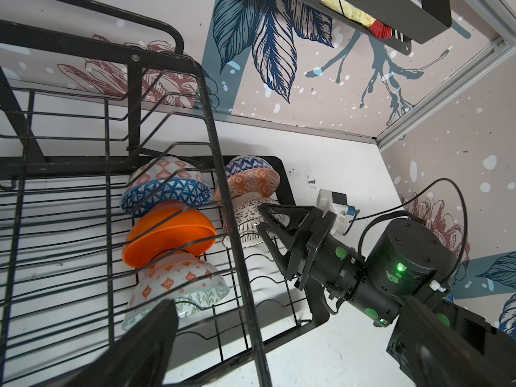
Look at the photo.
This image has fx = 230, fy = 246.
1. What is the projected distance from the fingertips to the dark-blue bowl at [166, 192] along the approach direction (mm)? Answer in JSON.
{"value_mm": 206}
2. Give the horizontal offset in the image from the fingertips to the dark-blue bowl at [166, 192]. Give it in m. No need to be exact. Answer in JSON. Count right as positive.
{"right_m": -0.16}
